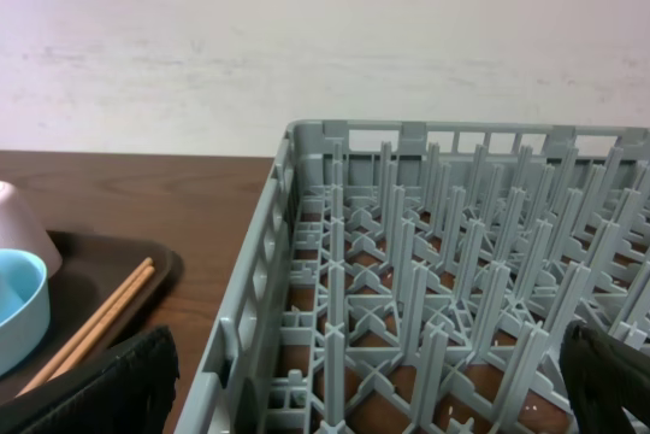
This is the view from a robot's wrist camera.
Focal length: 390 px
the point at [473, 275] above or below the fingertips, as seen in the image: above
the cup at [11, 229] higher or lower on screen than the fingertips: higher
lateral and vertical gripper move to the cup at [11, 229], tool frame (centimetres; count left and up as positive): (28.4, -6.9)
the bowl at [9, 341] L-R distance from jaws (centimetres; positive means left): 23.2
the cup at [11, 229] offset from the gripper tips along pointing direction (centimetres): 20.6
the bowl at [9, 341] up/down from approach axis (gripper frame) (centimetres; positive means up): -11.1
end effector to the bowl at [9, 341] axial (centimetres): 12.4
